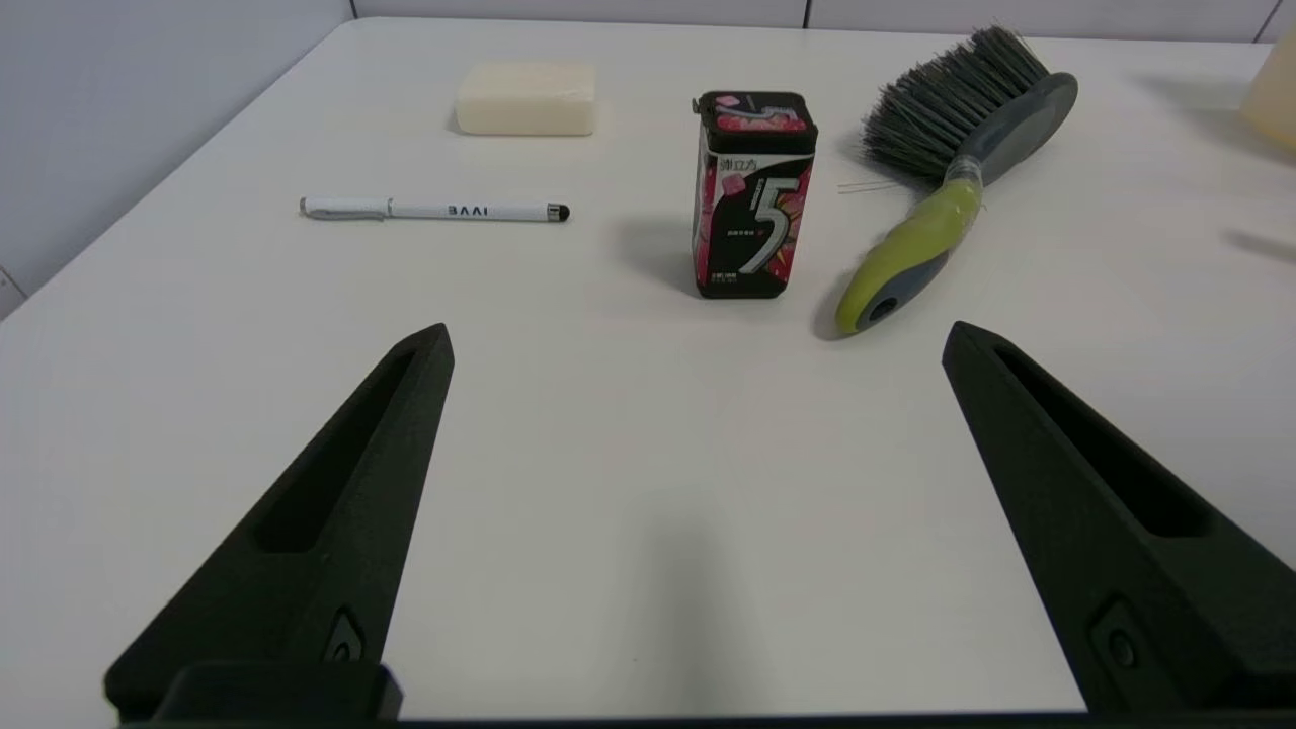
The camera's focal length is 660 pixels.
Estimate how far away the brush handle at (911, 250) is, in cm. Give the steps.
Physical size ≈ 2.7 cm
Endpoints: (891, 231), (935, 272)
Apparent size = √((935 - 891)² + (272 - 231)²) = 60 px
Distance = focal length · physical size / apparent size = 660 · 2.7 / 60 = 29.7 cm
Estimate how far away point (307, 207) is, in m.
0.336
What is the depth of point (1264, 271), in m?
0.323
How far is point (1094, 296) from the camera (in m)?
0.304
